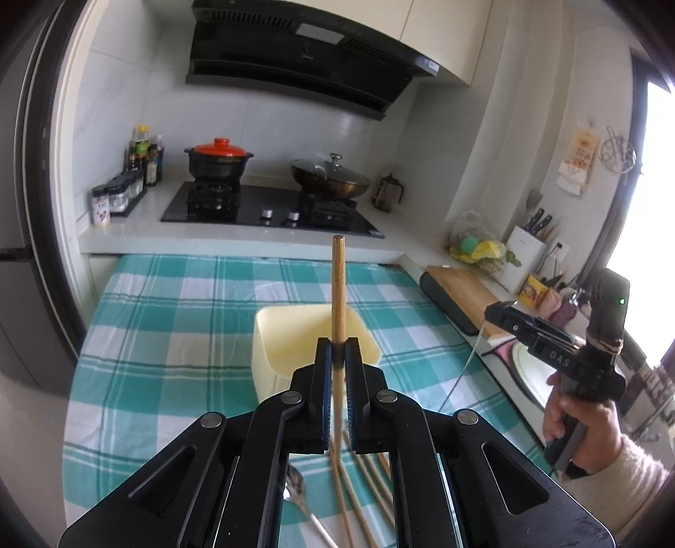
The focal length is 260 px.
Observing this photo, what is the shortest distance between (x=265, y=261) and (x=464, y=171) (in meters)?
0.809

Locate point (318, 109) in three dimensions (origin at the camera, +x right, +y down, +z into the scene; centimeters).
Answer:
(-7.4, -76.8, 100.2)

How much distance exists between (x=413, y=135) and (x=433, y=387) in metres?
1.150

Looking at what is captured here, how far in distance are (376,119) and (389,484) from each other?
1.296 metres

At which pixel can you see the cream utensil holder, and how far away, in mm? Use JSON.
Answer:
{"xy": [291, 337], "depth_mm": 401}

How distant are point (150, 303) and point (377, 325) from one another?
517 mm

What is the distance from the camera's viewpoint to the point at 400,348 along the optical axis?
55.8 cm

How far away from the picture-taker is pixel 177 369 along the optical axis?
14.08 inches

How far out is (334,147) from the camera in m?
1.139

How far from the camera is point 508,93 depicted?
69.2 centimetres

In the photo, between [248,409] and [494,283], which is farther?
[494,283]

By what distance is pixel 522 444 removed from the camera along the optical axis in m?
0.368

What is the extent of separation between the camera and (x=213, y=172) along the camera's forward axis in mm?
726

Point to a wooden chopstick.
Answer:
(338, 287)

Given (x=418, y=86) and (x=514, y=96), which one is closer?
(x=514, y=96)

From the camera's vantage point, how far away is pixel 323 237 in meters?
0.792

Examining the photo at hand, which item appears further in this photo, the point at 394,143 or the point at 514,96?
the point at 394,143

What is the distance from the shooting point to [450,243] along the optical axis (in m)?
1.009

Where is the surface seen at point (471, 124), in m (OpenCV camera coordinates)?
(0.542, -0.617, 0.799)
